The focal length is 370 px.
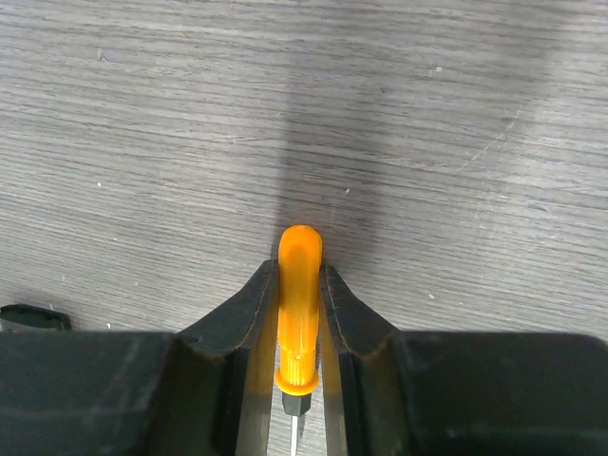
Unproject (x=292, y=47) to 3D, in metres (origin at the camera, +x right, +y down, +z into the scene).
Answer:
(-0.004, -0.059, 0.122)

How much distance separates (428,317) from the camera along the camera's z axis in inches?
5.86

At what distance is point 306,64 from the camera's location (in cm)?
12.3

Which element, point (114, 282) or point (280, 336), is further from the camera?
point (114, 282)

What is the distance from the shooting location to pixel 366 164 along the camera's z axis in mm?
131

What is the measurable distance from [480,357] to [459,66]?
0.349 ft

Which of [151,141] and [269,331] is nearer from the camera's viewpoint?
[269,331]

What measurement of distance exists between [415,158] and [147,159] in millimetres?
104

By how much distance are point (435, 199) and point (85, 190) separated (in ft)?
0.48

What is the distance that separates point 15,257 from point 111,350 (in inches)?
7.97

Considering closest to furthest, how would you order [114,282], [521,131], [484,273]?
[521,131] < [484,273] < [114,282]

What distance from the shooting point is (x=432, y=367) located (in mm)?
32

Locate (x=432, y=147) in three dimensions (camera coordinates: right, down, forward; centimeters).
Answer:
(4.3, -2.7, 12.4)

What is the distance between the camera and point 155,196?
0.509 feet

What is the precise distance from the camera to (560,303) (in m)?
0.14

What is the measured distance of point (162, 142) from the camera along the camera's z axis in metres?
0.14

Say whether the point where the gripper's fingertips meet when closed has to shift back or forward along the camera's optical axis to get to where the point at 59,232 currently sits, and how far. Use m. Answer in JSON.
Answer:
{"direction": "forward", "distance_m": 0.025}

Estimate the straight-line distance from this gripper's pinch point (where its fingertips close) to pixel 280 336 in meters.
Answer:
0.03

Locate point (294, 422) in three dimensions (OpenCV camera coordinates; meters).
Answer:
(-0.005, 0.093, 0.177)

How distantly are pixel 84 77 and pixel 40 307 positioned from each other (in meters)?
0.13

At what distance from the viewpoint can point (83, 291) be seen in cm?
18.6

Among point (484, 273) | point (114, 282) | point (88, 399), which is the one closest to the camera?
point (88, 399)

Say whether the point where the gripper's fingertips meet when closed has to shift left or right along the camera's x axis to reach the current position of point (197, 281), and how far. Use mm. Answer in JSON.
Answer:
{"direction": "left", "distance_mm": 46}

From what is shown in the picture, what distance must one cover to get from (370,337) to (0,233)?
0.20 m

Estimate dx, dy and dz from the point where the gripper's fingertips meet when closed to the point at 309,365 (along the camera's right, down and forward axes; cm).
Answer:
(0.4, 3.9, 0.5)

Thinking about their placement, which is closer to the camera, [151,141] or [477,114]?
[477,114]

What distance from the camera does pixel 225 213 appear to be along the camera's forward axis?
0.15 meters
